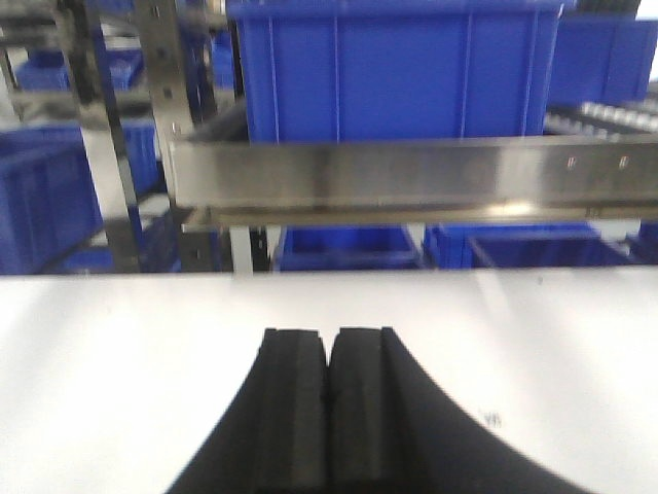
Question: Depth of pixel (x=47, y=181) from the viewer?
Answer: about 0.775 m

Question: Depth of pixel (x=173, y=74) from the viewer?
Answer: about 0.639 m

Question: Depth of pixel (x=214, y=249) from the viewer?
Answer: about 0.782 m

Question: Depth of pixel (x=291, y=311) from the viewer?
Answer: about 0.577 m

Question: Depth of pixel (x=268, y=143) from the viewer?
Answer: about 0.554 m

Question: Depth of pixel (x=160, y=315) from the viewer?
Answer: about 0.575 m

